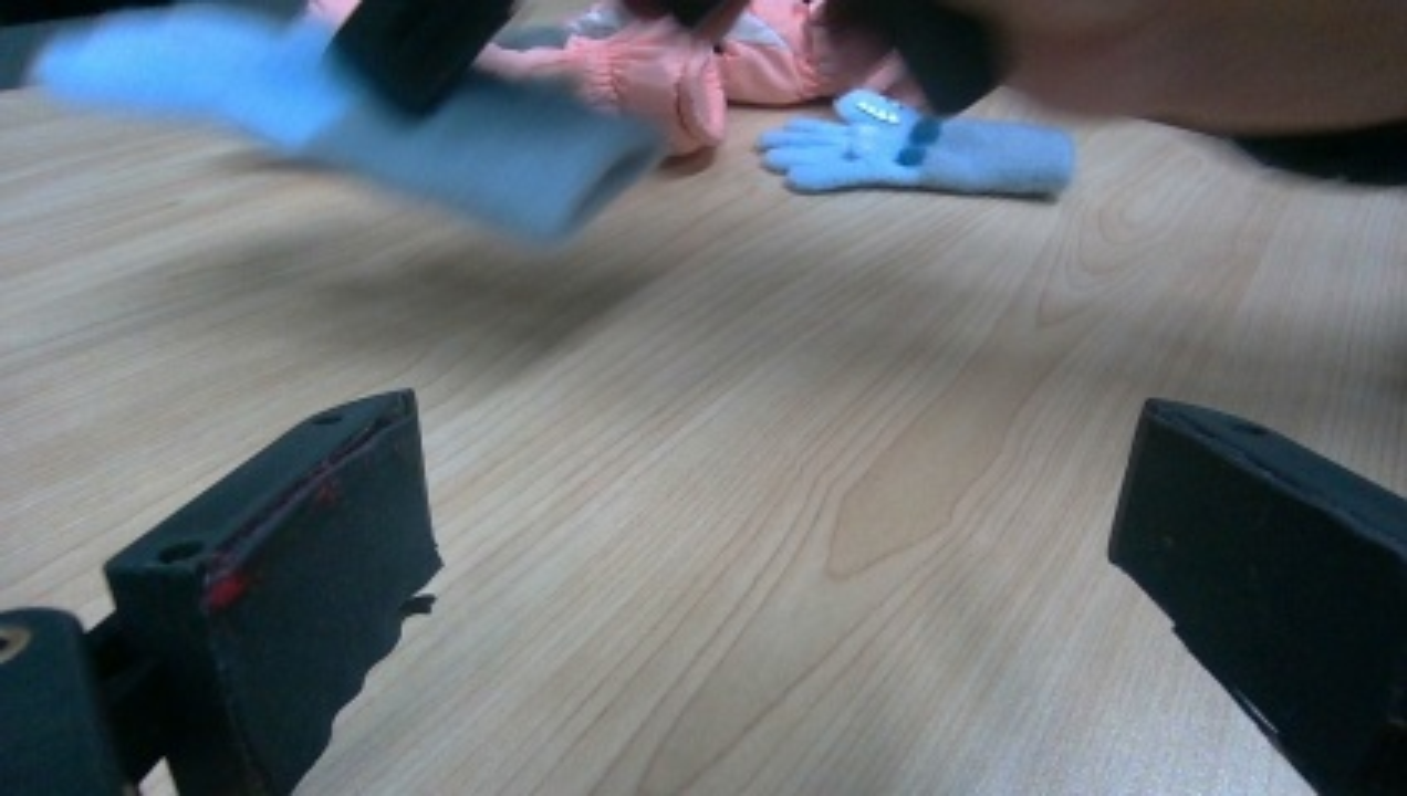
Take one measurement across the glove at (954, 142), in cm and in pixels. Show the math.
True size ≈ 13.2 cm
Endpoints: (761, 139), (1070, 145)
Apparent size = √((1070 - 761)² + (145 - 139)²) = 309 px
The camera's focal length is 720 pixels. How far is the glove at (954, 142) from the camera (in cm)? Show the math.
Depth = focal length · true size / apparent size = 720 · 13.2 / 309 = 30.8 cm
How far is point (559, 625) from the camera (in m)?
0.141
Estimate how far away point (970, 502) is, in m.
0.171
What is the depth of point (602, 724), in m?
0.126
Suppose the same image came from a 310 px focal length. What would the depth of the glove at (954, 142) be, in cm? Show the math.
Depth = focal length · true size / apparent size = 310 · 13.2 / 309 = 13.2 cm
